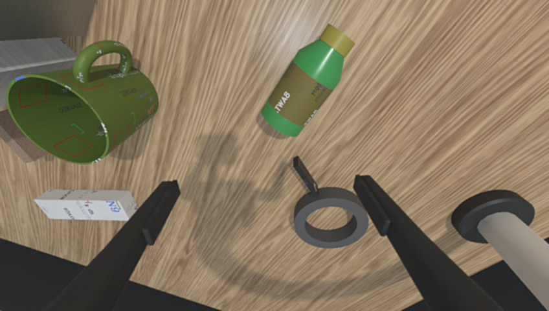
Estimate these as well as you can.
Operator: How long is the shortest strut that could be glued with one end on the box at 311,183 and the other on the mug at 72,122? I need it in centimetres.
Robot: 17.9 cm
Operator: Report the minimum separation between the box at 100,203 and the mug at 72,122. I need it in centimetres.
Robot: 12.8 cm
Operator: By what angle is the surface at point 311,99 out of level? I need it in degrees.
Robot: 19°
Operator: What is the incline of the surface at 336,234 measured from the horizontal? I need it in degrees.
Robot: 90°
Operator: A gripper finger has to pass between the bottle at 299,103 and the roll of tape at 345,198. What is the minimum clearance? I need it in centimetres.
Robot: 10.5 cm
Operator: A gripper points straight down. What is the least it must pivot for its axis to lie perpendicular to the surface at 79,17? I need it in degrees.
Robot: 90°
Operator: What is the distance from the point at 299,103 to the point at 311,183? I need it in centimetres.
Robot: 12.1 cm
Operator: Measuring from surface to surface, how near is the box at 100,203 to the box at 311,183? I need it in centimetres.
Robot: 26.8 cm
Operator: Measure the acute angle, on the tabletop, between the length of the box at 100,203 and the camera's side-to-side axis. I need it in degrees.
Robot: 3°
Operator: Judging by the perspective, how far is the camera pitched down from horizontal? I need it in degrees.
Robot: 58°
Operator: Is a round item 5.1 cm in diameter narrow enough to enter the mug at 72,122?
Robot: yes
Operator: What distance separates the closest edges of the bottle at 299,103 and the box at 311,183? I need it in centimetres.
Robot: 4.4 cm
